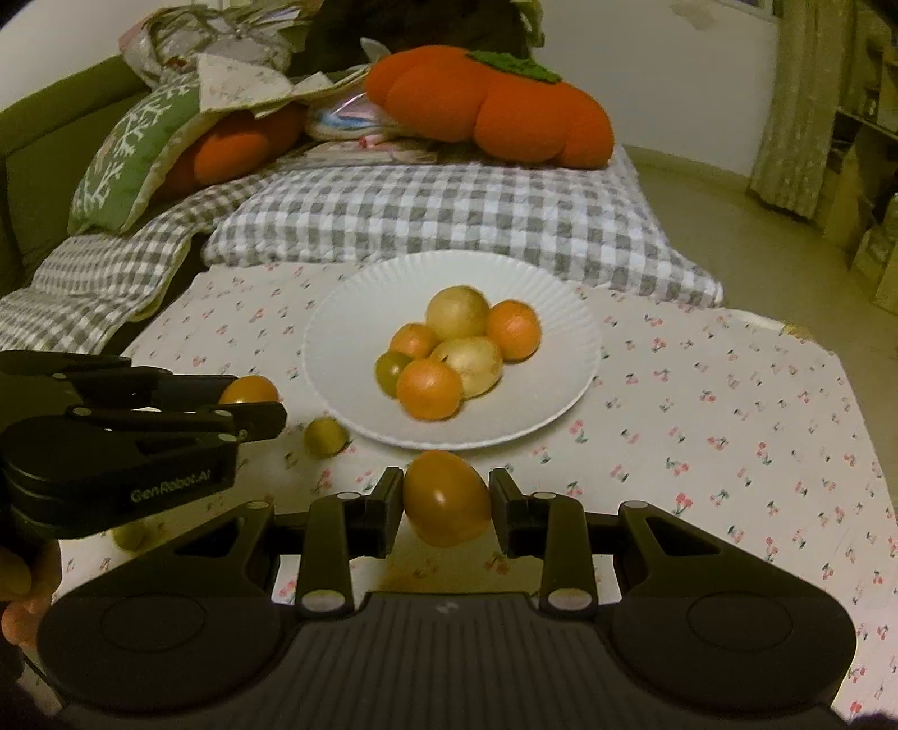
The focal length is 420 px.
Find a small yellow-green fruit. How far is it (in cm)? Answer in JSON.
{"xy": [324, 437], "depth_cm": 26.7}
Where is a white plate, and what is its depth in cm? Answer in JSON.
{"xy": [348, 315], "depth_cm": 32.7}
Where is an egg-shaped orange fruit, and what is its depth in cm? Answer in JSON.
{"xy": [447, 500], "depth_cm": 13.1}
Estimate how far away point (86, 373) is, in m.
0.13
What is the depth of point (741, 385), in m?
0.30
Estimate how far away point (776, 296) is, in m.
1.05
